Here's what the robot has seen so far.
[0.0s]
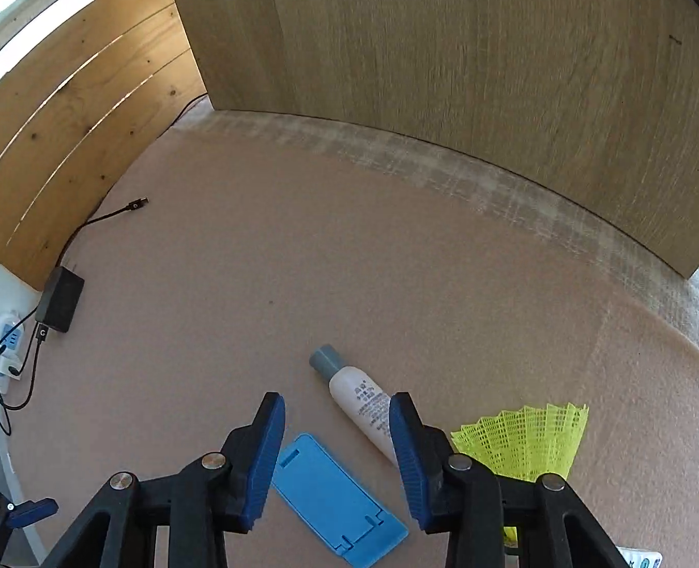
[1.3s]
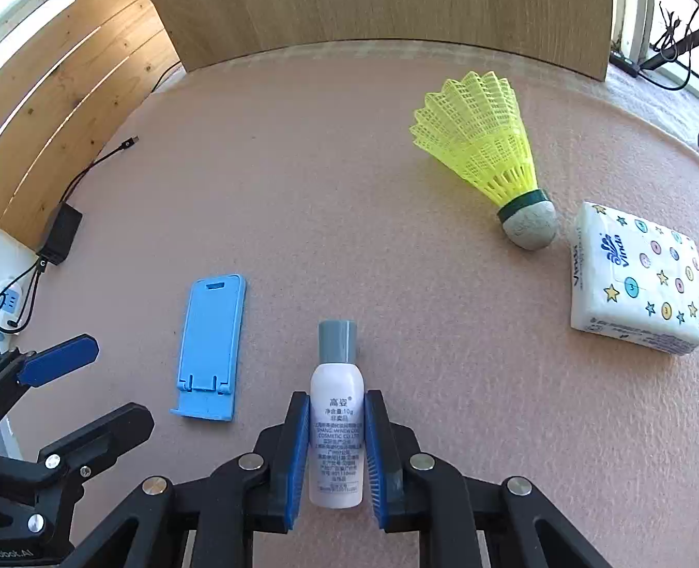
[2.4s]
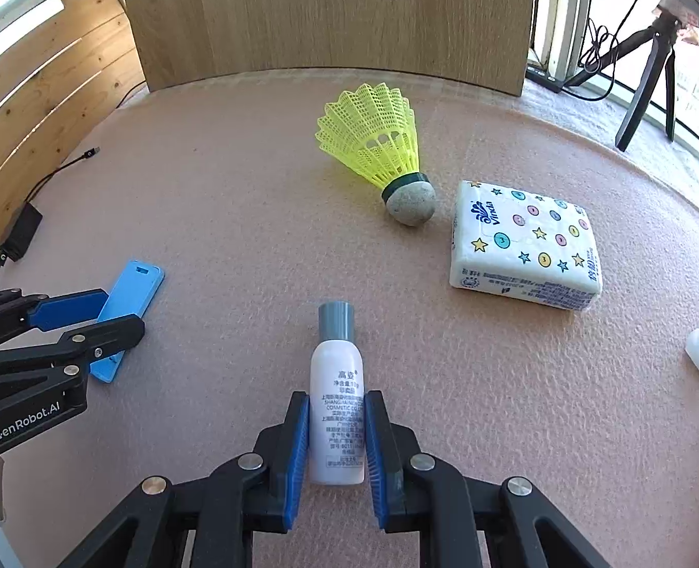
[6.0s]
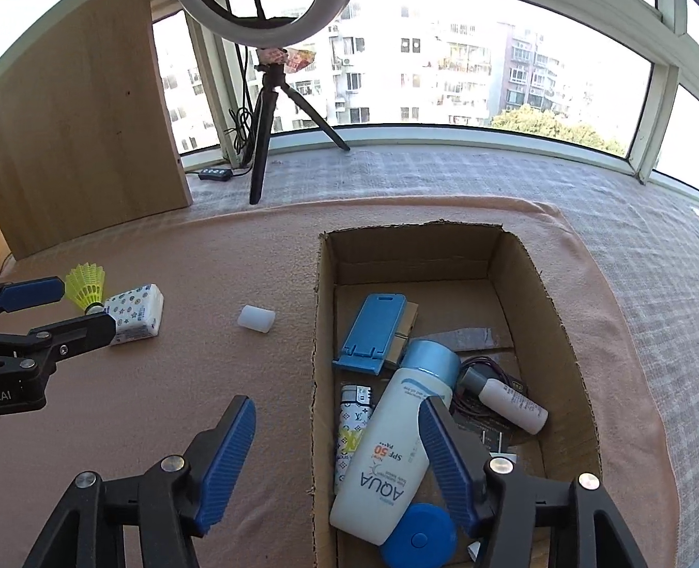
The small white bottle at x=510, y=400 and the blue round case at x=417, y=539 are 4.4 in apart.
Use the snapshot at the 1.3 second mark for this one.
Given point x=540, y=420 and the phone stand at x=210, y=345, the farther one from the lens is the phone stand at x=210, y=345.
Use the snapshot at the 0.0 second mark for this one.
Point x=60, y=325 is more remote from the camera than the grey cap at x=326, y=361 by 3.2 in.
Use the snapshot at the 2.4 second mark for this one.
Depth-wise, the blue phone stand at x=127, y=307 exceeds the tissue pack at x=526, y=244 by 1.3 in.
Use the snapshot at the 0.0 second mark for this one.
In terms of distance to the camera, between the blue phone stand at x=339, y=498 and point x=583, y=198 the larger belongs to point x=583, y=198.
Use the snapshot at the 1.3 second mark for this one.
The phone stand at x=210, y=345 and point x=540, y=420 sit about 6.2 in from each other.
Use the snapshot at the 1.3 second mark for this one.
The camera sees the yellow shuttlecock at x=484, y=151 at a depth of 4.8 in.
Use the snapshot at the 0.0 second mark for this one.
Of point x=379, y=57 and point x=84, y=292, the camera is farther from point x=84, y=292.
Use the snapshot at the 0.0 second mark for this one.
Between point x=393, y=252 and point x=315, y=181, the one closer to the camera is point x=393, y=252.
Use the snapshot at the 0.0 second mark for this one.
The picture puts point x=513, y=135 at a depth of 7.4 in.
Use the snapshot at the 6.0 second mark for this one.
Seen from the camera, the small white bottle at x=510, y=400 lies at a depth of 7.5 in.
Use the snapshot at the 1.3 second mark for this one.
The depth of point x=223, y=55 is 13.3 in.
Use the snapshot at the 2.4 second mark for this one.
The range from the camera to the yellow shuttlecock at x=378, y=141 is 6.2 in.
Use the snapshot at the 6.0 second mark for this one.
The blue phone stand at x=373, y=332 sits 9.7 in from the camera.
